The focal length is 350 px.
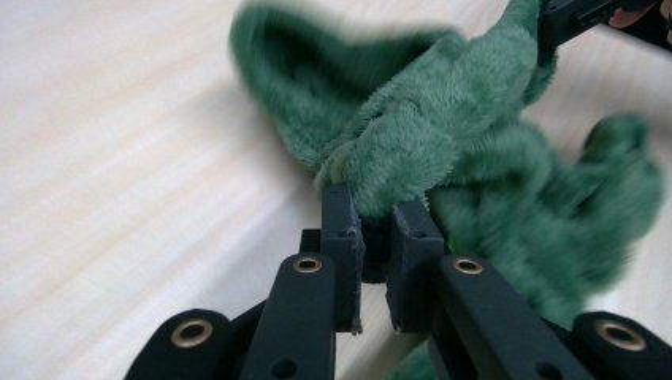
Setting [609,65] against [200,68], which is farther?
[609,65]

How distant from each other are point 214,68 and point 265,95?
0.287ft

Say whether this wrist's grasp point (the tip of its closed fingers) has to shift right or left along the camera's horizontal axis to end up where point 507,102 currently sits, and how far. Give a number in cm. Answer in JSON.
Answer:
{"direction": "right", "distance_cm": 5.5}

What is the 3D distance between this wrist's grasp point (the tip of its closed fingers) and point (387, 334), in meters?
0.073

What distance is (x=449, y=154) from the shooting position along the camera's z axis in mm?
104

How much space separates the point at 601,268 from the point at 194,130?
0.239 m

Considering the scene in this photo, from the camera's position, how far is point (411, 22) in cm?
30.9

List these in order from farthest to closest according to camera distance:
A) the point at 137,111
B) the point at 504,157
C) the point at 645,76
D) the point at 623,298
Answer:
the point at 645,76 → the point at 137,111 → the point at 623,298 → the point at 504,157

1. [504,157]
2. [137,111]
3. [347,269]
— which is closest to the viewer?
[347,269]

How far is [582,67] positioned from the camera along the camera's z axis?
30.1 centimetres

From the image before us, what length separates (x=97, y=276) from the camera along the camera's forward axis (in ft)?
0.508

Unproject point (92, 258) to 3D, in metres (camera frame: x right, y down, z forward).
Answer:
(-0.114, 0.032, 0.159)

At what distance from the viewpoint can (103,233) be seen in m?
0.167

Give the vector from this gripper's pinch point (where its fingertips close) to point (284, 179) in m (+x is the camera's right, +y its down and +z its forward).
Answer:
(-0.039, -0.013, 0.083)

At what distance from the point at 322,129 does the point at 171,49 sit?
0.494 ft

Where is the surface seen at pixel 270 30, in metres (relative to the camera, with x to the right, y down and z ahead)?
(-0.035, -0.085, 0.182)

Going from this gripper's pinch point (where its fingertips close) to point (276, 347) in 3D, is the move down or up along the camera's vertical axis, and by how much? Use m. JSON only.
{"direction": "down", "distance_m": 0.017}

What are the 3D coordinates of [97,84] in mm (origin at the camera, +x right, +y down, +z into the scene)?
(-157, -70, 224)

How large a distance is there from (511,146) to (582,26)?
0.324 ft

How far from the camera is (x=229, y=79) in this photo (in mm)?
240

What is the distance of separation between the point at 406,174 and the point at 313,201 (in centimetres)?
10.0

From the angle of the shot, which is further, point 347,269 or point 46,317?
point 46,317

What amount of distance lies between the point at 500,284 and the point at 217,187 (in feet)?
0.515

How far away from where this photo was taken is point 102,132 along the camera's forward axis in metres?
0.202

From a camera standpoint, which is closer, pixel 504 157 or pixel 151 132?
pixel 504 157

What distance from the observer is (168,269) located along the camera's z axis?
160 mm

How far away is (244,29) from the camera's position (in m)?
0.179
